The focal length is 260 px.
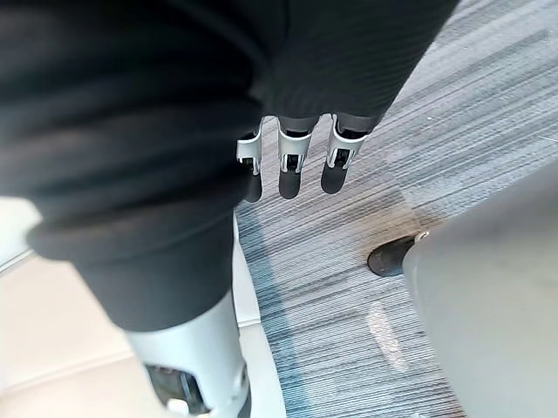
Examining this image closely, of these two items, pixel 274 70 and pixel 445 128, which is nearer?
pixel 274 70

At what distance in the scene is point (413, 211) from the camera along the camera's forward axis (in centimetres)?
54.5

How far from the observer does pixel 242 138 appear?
0.428 ft

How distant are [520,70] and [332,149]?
640mm

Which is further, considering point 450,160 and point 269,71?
point 450,160

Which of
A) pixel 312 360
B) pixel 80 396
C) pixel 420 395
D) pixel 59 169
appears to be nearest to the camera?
pixel 59 169

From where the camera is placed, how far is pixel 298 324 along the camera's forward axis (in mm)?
609

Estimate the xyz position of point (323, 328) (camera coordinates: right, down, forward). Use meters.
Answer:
(0.112, 0.241, 0.587)

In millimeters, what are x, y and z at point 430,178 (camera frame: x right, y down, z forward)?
(323, -87, 541)

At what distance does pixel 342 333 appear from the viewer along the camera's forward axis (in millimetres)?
571

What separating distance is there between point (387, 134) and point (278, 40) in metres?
0.613

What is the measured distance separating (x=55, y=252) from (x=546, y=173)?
0.230 metres

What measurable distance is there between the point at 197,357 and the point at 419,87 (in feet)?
2.286

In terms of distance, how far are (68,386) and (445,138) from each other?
74.1 centimetres

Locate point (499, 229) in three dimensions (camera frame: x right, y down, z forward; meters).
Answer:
(0.142, 0.006, 0.165)

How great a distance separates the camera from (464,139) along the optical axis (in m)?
0.528

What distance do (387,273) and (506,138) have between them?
0.342m

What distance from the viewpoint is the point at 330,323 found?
58.3cm

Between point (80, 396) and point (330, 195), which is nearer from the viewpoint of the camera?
point (80, 396)

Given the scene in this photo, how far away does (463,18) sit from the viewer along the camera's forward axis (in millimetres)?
566

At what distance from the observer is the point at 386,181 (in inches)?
22.62

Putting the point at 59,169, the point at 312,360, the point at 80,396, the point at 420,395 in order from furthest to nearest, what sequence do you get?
the point at 312,360 > the point at 420,395 > the point at 80,396 > the point at 59,169

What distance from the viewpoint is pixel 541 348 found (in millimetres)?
146
